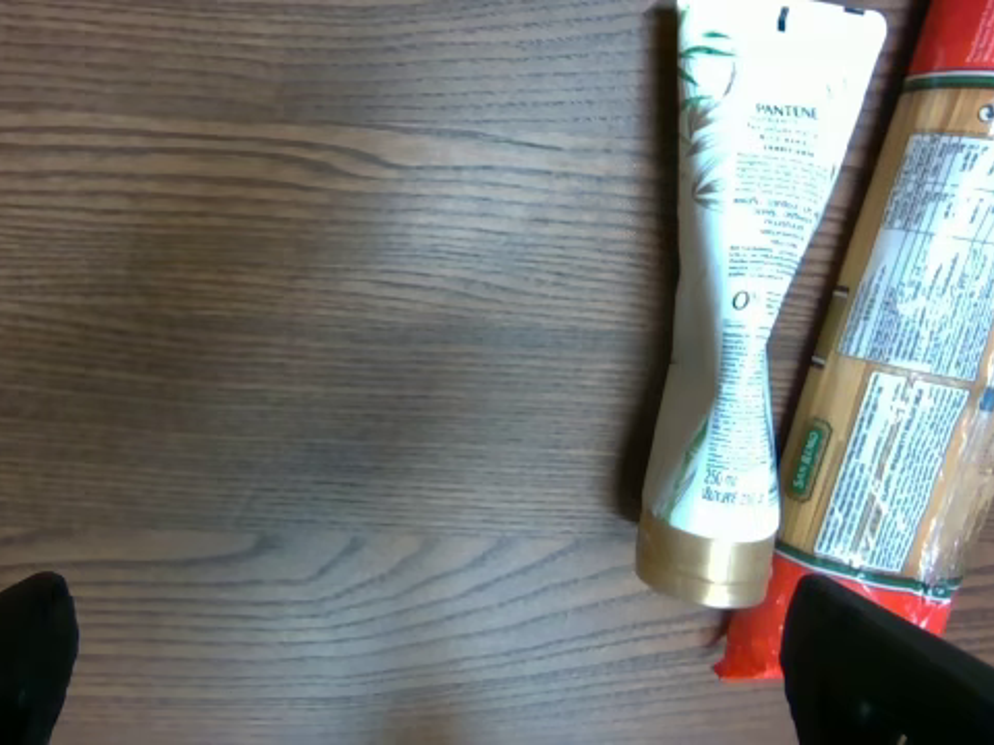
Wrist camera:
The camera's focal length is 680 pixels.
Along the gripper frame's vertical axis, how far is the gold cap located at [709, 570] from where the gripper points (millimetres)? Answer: Shift 92 millimetres down.
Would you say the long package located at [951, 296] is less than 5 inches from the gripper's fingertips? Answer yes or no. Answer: No
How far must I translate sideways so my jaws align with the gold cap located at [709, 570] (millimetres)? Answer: It's 102 millimetres to the right.
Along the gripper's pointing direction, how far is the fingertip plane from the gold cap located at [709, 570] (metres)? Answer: Still 0.110 metres.
